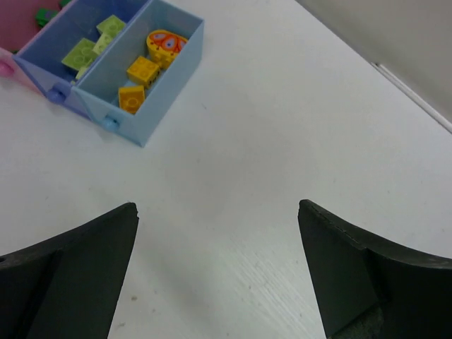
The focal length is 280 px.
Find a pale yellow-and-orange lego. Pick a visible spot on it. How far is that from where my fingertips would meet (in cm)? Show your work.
Where the fingertips would meet: pixel (217, 207), depth: about 14.9 cm
Pale yellow-and-orange lego: pixel (165, 45), depth: about 37.0 cm
Ahead = object depth - fingertip depth = 37.0 - 14.9 = 22.1 cm
Right of the fingertips: about -7.7 cm
Down from the fingertips: about -18.7 cm
Total distance = sqrt(ahead^2 + right^2 + down^2) = sqrt(22.1^2 + (-7.7)^2 + (-18.7)^2) = 30.0 cm
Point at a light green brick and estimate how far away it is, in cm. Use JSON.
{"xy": [106, 42], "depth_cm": 35.0}
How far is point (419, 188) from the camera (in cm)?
38.9
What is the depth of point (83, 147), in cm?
34.5
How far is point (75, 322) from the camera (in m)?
0.089
